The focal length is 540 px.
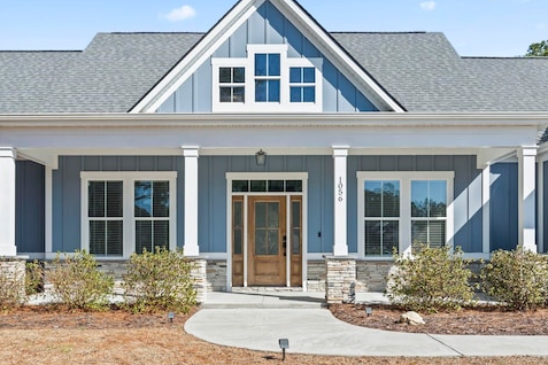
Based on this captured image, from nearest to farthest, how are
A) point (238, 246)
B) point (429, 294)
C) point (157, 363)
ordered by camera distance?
point (157, 363)
point (429, 294)
point (238, 246)

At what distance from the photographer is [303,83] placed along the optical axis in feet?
39.3

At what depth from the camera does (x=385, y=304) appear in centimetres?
1041

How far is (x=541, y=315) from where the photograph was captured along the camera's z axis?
30.9 feet

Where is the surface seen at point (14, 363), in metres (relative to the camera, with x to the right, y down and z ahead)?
(-3.00, 2.09, 6.18)

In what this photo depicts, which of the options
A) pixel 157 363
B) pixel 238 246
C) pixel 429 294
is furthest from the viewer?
pixel 238 246

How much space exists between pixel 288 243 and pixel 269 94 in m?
3.50

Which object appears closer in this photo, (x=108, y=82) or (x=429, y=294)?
(x=429, y=294)

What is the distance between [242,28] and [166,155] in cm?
346

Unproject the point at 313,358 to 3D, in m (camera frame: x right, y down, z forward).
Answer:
(0.46, 2.10, 6.41)

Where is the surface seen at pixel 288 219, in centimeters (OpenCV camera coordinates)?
(35, 88, 1278)

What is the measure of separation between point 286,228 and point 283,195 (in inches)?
31.1

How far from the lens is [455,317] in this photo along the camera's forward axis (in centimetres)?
922

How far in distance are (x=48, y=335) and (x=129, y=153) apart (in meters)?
5.52

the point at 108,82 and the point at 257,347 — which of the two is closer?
the point at 257,347

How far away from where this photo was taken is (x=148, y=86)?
556 inches

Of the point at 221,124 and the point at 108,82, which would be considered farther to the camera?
the point at 108,82

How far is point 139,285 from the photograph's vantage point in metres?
9.99

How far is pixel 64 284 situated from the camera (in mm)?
9816

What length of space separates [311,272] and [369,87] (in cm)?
441

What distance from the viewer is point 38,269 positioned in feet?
36.1

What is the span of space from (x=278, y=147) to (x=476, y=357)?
5.88m

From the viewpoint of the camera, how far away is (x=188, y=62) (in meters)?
11.9
